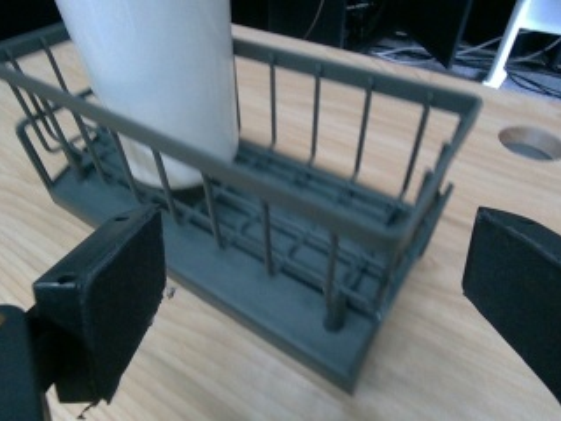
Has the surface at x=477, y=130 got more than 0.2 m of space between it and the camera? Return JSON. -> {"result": true}
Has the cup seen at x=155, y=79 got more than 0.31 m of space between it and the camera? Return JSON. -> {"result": false}
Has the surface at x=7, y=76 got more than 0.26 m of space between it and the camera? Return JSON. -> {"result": false}
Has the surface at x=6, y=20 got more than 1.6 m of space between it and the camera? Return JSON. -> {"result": false}
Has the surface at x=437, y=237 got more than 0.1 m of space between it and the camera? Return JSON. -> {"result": true}
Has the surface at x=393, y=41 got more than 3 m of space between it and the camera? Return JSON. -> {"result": false}
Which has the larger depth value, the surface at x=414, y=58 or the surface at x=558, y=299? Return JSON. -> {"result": "surface at x=414, y=58"}
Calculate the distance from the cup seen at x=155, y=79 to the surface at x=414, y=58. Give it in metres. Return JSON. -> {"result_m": 1.881}
